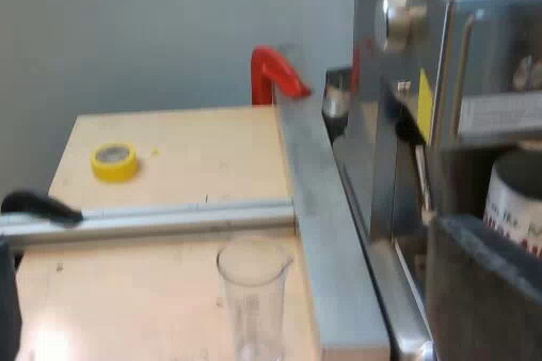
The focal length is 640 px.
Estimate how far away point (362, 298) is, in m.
0.523
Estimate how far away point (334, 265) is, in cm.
55.7
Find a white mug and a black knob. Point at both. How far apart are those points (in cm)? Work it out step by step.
White mug: at (512, 192), depth ≈ 47.3 cm
Black knob: at (35, 203), depth ≈ 67.4 cm
Offset in the image plane ≈ 40.1 cm
Depth offset = 67.4 − 47.3 = 20.1 cm
Straight-line distance = √(offset in the image plane² + depth offset²) = √(40.1² + 20.1²) = 44.9 cm
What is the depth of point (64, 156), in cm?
83.3
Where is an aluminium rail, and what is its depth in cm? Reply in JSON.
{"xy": [115, 221], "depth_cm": 66.9}
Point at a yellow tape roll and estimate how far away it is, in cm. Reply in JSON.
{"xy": [115, 160], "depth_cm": 78.0}
